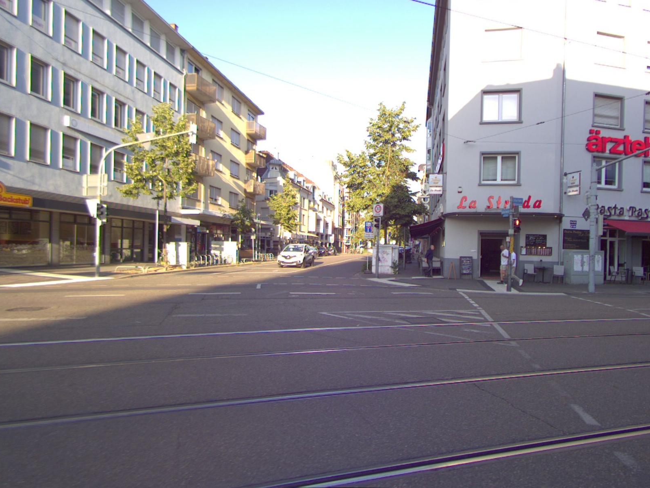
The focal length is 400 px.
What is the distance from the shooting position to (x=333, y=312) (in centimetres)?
852

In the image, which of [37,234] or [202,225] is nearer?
[37,234]

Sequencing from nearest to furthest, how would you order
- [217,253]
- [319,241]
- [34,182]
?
[34,182] < [217,253] < [319,241]

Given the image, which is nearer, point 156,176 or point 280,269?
point 280,269

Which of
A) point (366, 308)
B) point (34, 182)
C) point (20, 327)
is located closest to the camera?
point (20, 327)

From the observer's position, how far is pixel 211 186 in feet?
123

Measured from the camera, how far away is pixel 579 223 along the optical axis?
66.0 ft

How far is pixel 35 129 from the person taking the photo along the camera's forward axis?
66.5 ft

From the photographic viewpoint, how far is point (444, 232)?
2086 cm

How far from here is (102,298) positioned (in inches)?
411

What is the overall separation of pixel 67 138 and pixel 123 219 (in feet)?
23.4

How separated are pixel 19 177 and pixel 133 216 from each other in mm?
7293

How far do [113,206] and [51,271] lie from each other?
5.53 m

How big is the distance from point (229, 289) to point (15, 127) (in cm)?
1450

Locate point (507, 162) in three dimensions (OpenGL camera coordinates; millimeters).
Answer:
(9628, 4152, -20747)

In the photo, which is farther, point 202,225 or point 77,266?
point 202,225

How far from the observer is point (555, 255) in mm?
19758

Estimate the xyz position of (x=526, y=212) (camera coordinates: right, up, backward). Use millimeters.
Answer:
(9853, 1476, -19108)

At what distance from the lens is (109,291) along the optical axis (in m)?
12.0

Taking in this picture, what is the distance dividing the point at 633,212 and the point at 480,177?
8.00 meters

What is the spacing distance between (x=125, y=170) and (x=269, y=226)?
102 ft

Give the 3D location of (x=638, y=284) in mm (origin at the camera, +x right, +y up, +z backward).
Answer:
(15049, -1867, -18519)

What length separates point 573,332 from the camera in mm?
7030
